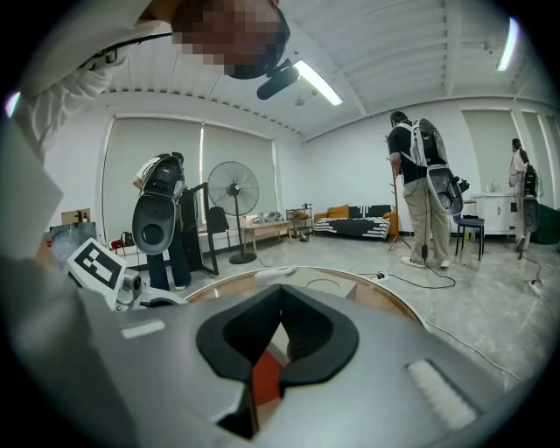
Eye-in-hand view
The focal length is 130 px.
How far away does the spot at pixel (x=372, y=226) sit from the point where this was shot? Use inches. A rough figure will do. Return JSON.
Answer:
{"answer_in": 80}
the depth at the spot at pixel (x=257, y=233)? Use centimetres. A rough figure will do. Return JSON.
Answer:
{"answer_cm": 206}
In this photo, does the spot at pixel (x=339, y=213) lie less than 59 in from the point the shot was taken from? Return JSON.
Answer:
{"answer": false}
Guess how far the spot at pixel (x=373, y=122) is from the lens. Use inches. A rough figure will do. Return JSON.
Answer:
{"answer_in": 85}
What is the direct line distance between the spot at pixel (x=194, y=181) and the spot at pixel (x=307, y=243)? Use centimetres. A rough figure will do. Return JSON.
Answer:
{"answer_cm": 237}
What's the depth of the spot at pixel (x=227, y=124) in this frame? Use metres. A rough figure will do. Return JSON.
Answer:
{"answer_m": 2.17}
